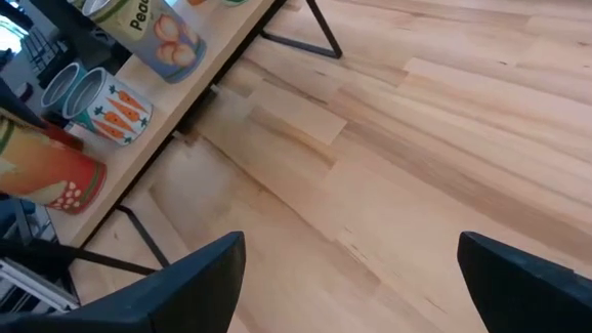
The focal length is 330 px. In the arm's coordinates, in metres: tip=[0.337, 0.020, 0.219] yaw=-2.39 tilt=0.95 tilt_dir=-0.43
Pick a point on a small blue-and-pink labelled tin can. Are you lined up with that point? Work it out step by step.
Small blue-and-pink labelled tin can: pixel (141, 22)
Spot straight below the gripper: (460, 319)
Gap right in the image ≈ -0.220 m
Gap up in the image ≈ 0.261 m
Image right, in the arm's axes = (cos(yaw), sin(yaw)) = (cos(-2.39), sin(-2.39)) = (-0.731, -0.683)
Image up, in the arm's axes = (-sin(yaw), cos(yaw)) = (0.683, -0.731)
Move = gap right · image right + gap up · image up = -0.220 · (-0.731, -0.683) + 0.261 · (0.683, -0.731) = (0.339, -0.041) m
New position = tip + move = (0.337, 0.020) + (0.339, -0.041) = (0.676, -0.021) m
Length of the move = √(0.339² + (-0.041)²) = 0.341 m
Lined up (within 0.02 m)? 0.341 ≥ 0.02, so no
